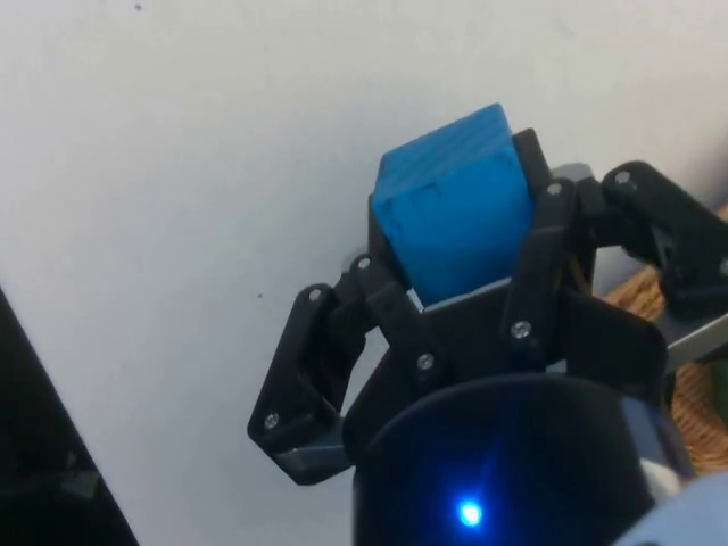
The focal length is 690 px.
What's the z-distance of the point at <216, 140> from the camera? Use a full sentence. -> The point at <216, 140> sits 41.5 centimeters from the camera.
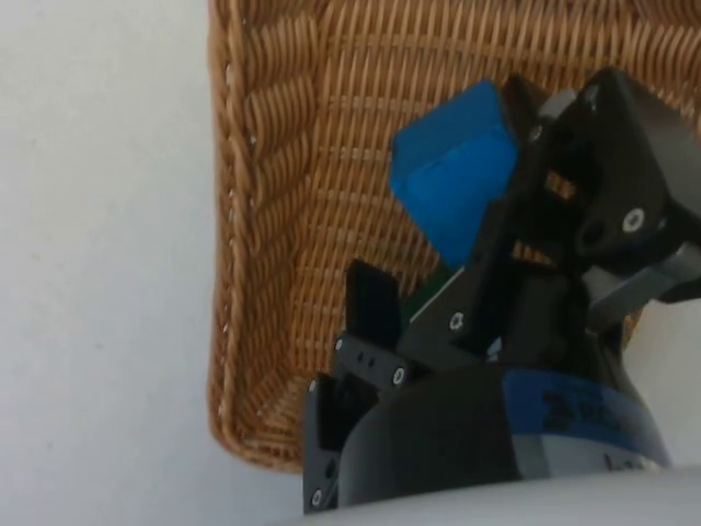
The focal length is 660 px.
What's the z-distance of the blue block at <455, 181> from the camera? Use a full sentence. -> The blue block at <455, 181> sits 25.5 centimeters from the camera.
